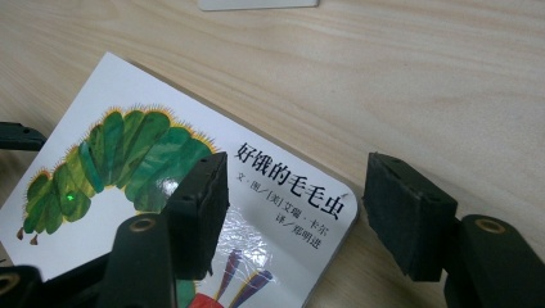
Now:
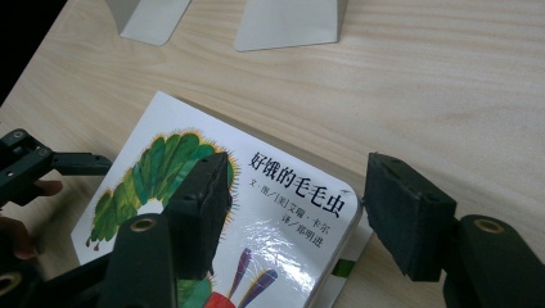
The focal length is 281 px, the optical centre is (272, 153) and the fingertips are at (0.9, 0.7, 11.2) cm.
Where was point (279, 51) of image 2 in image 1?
[250, 13]
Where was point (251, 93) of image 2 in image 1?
[214, 60]
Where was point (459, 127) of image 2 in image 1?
[447, 113]
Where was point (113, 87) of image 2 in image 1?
[55, 45]
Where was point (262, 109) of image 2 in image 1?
[226, 80]
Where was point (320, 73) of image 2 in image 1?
[295, 42]
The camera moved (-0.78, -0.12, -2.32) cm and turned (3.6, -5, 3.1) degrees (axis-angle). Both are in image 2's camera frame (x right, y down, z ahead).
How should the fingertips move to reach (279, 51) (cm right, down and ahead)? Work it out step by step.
Match in image 1: (250, 13)
Lens distortion: small, but there's too little parallax to triangulate reliably
Depth: about 19.4 cm
Right of the camera = (x - centre x) * depth / focal length = (279 - 272) * 19.4 / 281 = 0.5 cm
Down from the camera = (y - centre y) * depth / focal length = (51 - 153) * 19.4 / 281 = -7.0 cm
Offset = (right, down, depth) - fingertips = (0.5, -7.0, 19.4) - (0.9, 0.7, 11.2) = (-0.4, -7.7, 8.2) cm
Would closing now pinch that exact spot? no
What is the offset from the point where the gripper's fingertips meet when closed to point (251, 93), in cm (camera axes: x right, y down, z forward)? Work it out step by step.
Match in image 1: (214, 60)
Lens distortion: small
Corrected for the turn = (214, 60) rotated by (-3.6, 5, -3.1) degrees = (236, 83)
Parallax in x = 236 - 251 = -15 px
Pixels from centre = 236 - 272 = -36 px
Depth = (focal length * move right - pixels from centre * move ahead) / parallax = (281 * (-0.78) - (-36) * (-2.32)) / (-15) = (-219.18 - 83.52) / (-15) = -302.7 / (-15) = 20.2 cm
Right of the camera = (x - centre x) * depth / focal length = (251 - 272) * 20.2 / 281 = -1.5 cm
Down from the camera = (y - centre y) * depth / focal length = (93 - 153) * 20.2 / 281 = -4.3 cm
Offset = (right, down, depth) - fingertips = (-1.5, -4.3, 20.2) - (0.9, 0.7, 11.2) = (-2.4, -5.0, 9.0) cm
Would closing now pinch that exact spot? no
